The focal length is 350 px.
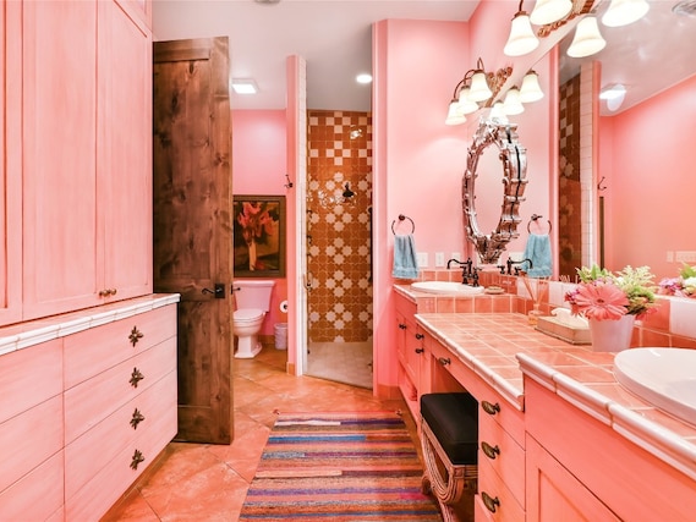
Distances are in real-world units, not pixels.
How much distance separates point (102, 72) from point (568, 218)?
2205 mm

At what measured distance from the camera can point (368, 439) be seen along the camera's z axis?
2.19 meters

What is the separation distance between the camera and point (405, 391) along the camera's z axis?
8.21ft

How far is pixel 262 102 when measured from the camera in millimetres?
4197

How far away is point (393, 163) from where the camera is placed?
2.80 metres

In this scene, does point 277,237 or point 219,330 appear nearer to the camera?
point 219,330

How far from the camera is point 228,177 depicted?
209 cm

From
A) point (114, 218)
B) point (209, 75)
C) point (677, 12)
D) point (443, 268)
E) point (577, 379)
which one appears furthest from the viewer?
point (443, 268)

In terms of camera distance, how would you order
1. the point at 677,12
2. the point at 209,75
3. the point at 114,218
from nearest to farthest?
the point at 677,12 → the point at 114,218 → the point at 209,75

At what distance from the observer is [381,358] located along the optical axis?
2.83 metres

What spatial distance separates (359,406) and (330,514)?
43.9 inches

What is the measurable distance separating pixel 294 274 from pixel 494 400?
2397 millimetres

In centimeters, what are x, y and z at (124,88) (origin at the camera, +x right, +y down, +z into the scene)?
(-111, -85, 173)

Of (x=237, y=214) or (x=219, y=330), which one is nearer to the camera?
(x=219, y=330)

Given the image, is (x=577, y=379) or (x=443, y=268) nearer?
(x=577, y=379)

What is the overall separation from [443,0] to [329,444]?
3.16 m

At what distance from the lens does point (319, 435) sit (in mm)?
2238

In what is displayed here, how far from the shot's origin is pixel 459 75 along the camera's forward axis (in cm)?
283

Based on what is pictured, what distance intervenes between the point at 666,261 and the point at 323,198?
3.65m

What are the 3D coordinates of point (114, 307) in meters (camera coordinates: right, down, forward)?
(-1.06, 0.21, 1.58)

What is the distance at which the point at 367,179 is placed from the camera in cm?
446

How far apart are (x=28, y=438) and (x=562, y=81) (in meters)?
2.50

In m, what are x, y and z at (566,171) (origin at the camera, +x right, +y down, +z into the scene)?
(1.00, -0.41, 1.59)
